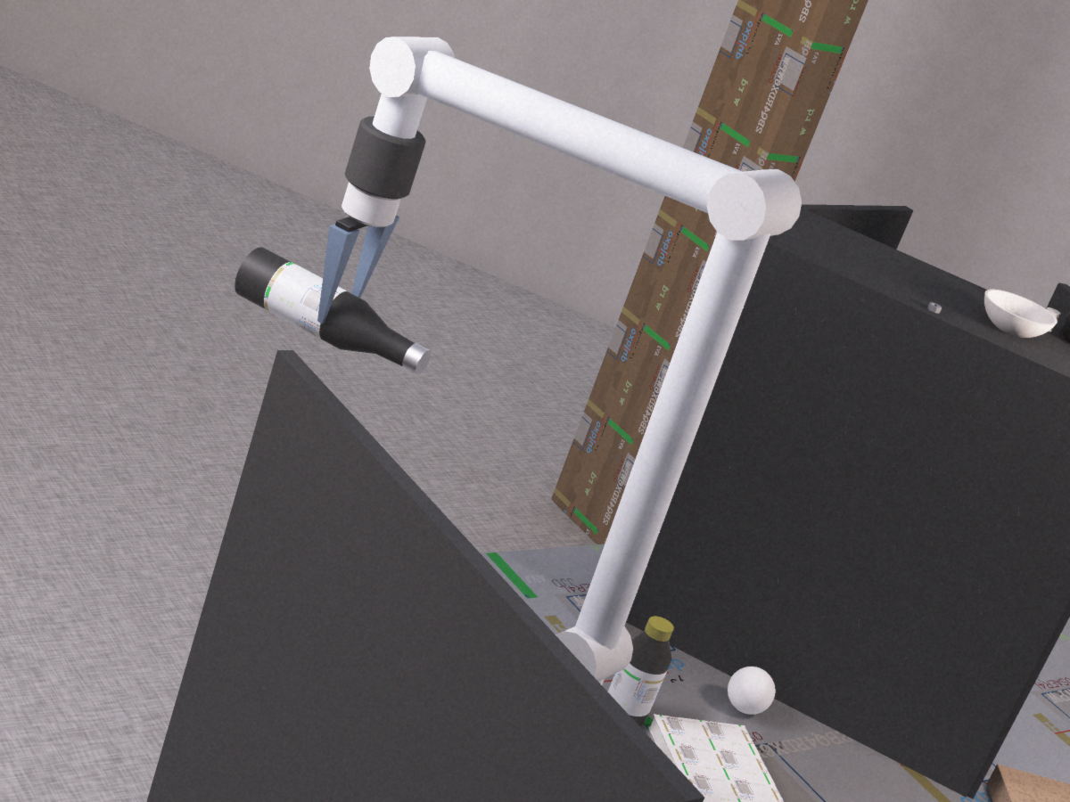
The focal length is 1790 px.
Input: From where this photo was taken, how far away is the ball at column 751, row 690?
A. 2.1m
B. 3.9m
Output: A.
